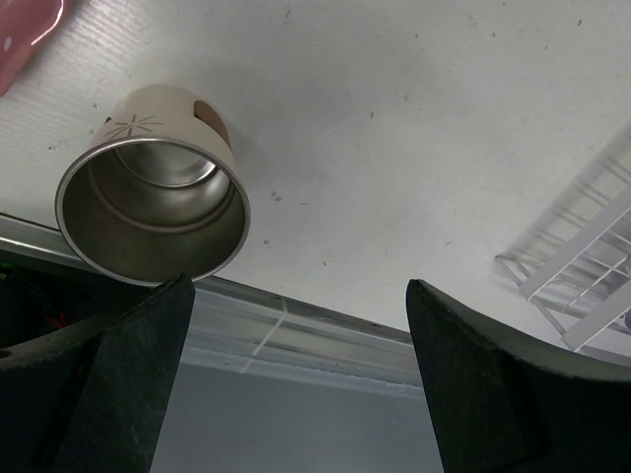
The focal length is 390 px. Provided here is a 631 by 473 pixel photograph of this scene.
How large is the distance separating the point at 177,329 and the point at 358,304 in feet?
0.82

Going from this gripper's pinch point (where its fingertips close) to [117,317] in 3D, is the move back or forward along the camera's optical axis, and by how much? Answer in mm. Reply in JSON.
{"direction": "back", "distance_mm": 50}

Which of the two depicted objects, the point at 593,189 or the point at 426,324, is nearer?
the point at 426,324

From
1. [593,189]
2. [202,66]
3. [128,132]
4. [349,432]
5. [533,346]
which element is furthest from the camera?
[349,432]

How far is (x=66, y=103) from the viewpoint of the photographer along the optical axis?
202 millimetres

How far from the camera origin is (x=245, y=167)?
0.819 ft

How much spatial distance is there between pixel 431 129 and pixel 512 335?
0.669 ft

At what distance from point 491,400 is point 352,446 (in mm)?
563

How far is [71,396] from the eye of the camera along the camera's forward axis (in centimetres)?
7.6

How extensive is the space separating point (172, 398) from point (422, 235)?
29.0cm

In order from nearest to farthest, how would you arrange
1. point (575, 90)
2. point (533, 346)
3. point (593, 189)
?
point (533, 346) < point (575, 90) < point (593, 189)

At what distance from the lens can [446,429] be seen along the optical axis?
105 millimetres

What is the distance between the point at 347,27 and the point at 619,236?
36.8 cm

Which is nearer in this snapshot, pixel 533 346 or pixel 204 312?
pixel 533 346

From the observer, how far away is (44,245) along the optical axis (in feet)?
0.82

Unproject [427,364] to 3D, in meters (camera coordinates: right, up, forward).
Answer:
(0.036, -0.040, 0.122)

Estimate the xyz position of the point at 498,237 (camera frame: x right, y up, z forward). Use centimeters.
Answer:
(16.9, 0.1, 35.3)

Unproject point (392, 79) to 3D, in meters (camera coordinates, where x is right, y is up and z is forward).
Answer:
(0.048, 0.098, 0.236)

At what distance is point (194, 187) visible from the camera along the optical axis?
246mm

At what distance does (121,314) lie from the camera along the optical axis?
0.10 metres

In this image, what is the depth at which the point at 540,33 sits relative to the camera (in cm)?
24.0

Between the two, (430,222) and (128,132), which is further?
(430,222)

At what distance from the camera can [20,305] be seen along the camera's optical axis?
0.23 m

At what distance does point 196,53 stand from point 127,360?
6.54 inches

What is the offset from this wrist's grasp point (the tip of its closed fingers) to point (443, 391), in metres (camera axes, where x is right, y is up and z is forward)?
(0.042, -0.025, -0.042)

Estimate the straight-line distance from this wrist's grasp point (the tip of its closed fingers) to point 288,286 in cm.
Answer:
18.0

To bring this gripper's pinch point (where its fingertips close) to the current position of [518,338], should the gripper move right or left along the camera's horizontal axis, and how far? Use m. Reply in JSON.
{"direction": "right", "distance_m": 0.052}
